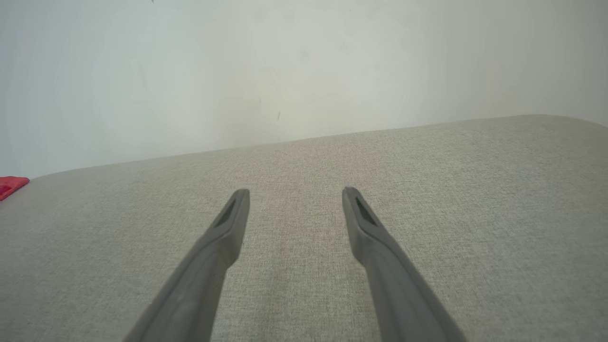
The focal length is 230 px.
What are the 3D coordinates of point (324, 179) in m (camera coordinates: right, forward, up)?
(0.018, 0.235, 0.011)

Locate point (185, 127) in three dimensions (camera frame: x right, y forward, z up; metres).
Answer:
(-0.277, 0.530, 0.143)

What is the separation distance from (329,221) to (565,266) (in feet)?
0.480

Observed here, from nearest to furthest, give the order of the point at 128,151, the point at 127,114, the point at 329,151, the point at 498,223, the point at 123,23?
1. the point at 498,223
2. the point at 329,151
3. the point at 123,23
4. the point at 127,114
5. the point at 128,151

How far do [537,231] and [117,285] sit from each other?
0.298 m

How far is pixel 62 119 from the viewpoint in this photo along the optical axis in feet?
1.779

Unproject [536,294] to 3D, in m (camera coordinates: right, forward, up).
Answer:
(0.124, 0.120, -0.057)

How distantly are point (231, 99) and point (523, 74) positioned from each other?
569 mm

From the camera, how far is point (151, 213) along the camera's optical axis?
9.04 inches

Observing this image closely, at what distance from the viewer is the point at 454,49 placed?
0.408 metres

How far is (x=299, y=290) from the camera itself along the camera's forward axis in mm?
142

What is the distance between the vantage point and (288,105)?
0.487 meters

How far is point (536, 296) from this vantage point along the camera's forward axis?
119 mm

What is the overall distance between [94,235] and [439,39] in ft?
1.869

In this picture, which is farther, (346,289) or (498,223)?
(498,223)

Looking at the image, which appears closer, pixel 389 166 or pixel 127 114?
pixel 389 166

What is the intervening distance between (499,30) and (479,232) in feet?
1.440

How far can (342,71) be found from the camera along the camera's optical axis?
44.4 centimetres

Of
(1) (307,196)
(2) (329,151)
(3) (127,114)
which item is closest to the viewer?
(1) (307,196)

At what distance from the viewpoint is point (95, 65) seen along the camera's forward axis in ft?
1.549

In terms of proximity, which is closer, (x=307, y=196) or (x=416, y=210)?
(x=416, y=210)

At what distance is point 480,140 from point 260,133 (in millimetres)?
407

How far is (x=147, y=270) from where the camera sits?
0.171 meters
